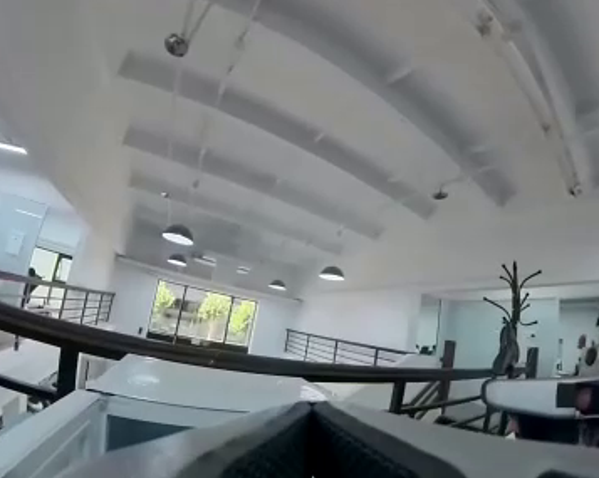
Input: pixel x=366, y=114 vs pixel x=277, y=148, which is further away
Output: pixel x=277, y=148
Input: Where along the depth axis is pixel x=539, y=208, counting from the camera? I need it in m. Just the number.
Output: 3.43
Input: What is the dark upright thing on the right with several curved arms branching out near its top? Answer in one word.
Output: Coatrack
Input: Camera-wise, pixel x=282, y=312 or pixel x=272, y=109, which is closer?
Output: pixel x=272, y=109
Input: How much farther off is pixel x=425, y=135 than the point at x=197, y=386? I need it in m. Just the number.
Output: 2.48
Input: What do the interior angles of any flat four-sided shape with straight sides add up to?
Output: They add up to 360 degrees.
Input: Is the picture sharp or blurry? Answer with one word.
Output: Blurry
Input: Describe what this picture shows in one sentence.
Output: A tilted wide-angle view of a bright white indoor space with a high beamed ceiling, hanging dome lamps, dark railings and a large window with greenery outside.
